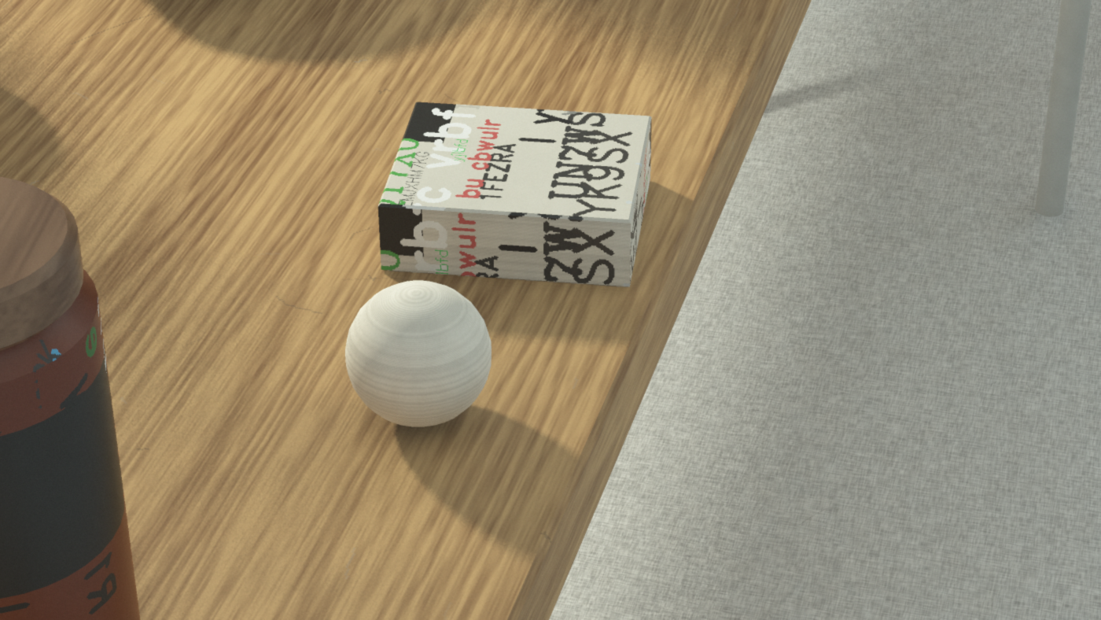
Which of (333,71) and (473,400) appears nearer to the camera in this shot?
(473,400)

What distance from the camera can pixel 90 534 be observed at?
0.55m

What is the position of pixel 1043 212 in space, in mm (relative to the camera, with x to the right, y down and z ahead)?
(487, -97, 2398)

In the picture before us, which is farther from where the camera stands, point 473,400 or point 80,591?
point 473,400

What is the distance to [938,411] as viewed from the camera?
213.0 centimetres

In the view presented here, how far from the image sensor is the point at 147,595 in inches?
25.75

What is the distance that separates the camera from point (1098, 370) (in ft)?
7.16

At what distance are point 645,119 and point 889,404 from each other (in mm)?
1359

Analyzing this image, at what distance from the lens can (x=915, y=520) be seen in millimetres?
2006

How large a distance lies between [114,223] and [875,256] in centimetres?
159.7

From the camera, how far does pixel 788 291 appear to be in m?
2.29

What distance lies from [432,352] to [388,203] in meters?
0.10

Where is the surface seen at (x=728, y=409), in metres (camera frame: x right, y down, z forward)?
(0.157, 0.088, 2.135)

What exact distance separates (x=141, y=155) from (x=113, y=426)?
30.6 centimetres

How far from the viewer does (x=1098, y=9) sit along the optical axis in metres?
2.77

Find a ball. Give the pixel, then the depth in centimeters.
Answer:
(418, 353), 68.8 centimeters

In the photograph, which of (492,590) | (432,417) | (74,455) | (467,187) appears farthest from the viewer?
(467,187)

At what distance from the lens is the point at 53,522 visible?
1.767 feet
